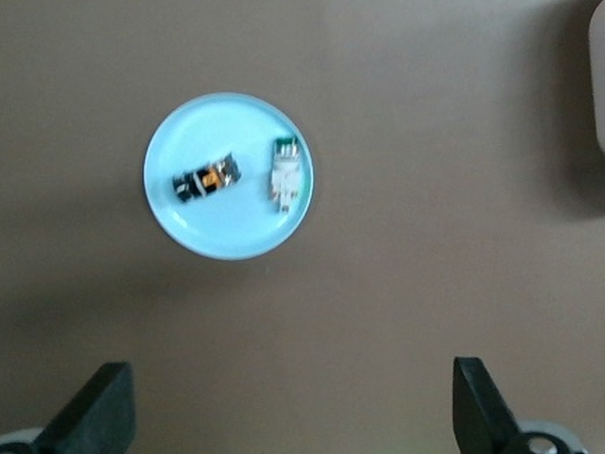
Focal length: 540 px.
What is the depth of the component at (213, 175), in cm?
59.6
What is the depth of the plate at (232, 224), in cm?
59.8
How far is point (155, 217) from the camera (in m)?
0.62
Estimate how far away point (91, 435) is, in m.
0.12
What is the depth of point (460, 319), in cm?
65.7
